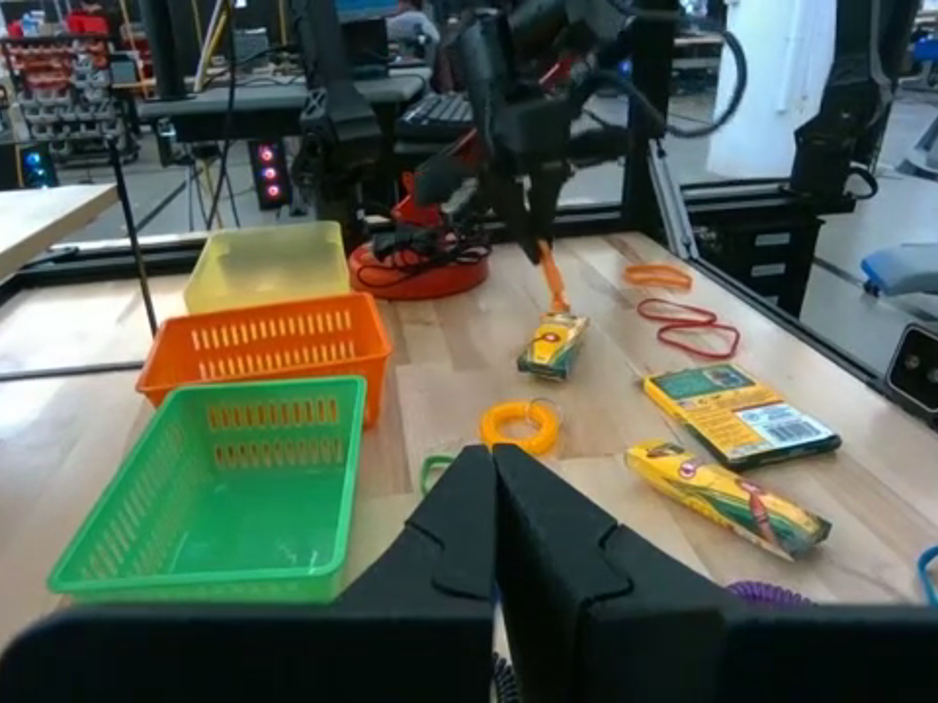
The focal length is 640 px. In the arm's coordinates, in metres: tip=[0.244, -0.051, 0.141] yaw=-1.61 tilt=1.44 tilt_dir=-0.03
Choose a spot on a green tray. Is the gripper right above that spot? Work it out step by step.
Green tray: pixel (219, 520)
Where the gripper would land: below the picture
Error right in the picture ≈ -0.140 m
Error up in the picture ≈ 0.177 m
Picture right, in the arm's axes = (cos(yaw), sin(yaw)) = (cos(-1.61), sin(-1.61)) = (-0.039, -0.999)
Picture up, in the arm's axes = (-sin(yaw), cos(yaw)) = (0.999, -0.039)
Move = error right × picture right + error up × picture up = -0.140 × (-0.039, -0.999) + 0.177 × (0.999, -0.039) = (0.182, 0.133) m
Goal = tip + move = (0.244, -0.051) + (0.182, 0.133) = (0.426, 0.082) m
Distance to move = √(0.182² + 0.133²) = 0.225 m
Lined up (within 0.02 m)? 0.225 ≥ 0.02, so no
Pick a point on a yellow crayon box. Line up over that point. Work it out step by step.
Yellow crayon box: pixel (700, 485)
Where the gripper would land: below the picture
Error right in the picture ≈ 0.114 m
Error up in the picture ≈ 0.165 m
Picture right, in the arm's axes = (cos(yaw), sin(yaw)) = (cos(-1.61), sin(-1.61)) = (-0.039, -0.999)
Picture up, in the arm's axes = (-sin(yaw), cos(yaw)) = (0.999, -0.039)
Move = error right × picture right + error up × picture up = 0.114 × (-0.039, -0.999) + 0.165 × (0.999, -0.039) = (0.160, -0.120) m
Goal = tip + move = (0.244, -0.051) + (0.160, -0.120) = (0.404, -0.171) m
Distance to move = √(0.160² + (-0.120)²) = 0.200 m
Lined up already (within 0.02 m)? 0.200 ≥ 0.02, so no
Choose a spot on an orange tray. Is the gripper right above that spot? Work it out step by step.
Orange tray: pixel (319, 334)
Where the gripper would land: below the picture
Error right in the picture ≈ -0.109 m
Error up in the picture ≈ 0.345 m
Picture right, in the arm's axes = (cos(yaw), sin(yaw)) = (cos(-1.61), sin(-1.61)) = (-0.039, -0.999)
Picture up, in the arm's axes = (-sin(yaw), cos(yaw)) = (0.999, -0.039)
Move = error right × picture right + error up × picture up = -0.109 × (-0.039, -0.999) + 0.345 × (0.999, -0.039) = (0.349, 0.095) m
Goal = tip + move = (0.244, -0.051) + (0.349, 0.095) = (0.593, 0.044) m
Distance to move = √(0.349² + 0.095²) = 0.362 m
Lined up (within 0.02 m)? 0.362 ≥ 0.02, so no
